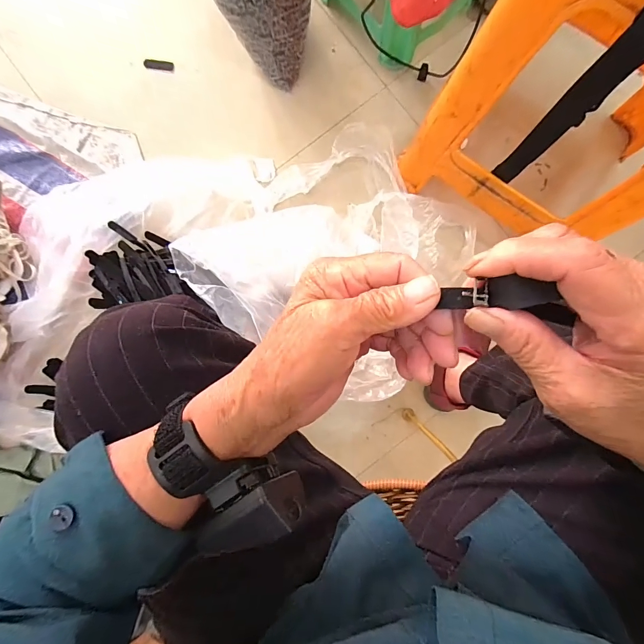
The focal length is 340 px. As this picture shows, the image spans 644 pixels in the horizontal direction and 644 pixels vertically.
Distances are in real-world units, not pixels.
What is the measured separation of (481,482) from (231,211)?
0.604 m

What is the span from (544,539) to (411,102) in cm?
78.3

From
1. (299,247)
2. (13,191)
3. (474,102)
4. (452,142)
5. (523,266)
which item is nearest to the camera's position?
(523,266)

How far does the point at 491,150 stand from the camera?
697 millimetres

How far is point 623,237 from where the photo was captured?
787mm

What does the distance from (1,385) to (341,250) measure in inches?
28.56

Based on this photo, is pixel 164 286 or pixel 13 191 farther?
pixel 13 191

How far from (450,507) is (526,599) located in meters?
0.087

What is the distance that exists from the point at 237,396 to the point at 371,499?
0.672ft

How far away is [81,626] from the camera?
6.58 inches

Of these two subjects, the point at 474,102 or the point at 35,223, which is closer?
the point at 474,102

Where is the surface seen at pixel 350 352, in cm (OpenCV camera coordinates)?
(1.3, 1.4, 15.4)

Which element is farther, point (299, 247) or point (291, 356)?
point (299, 247)

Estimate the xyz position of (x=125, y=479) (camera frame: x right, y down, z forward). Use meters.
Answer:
(-0.108, 0.086, 0.185)

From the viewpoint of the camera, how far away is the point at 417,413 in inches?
26.92

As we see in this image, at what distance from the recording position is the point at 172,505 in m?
0.185

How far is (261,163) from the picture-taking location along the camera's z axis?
70.8 centimetres

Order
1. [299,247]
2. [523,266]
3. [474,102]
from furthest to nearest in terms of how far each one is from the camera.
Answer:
[299,247]
[474,102]
[523,266]

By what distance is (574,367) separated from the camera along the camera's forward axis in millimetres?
144

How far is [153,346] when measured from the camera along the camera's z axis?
0.234m

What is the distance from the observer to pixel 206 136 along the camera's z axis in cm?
71.6

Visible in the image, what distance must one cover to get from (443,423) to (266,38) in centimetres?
80.3

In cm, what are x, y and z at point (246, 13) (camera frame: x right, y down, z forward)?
(-13.0, -53.3, 58.3)
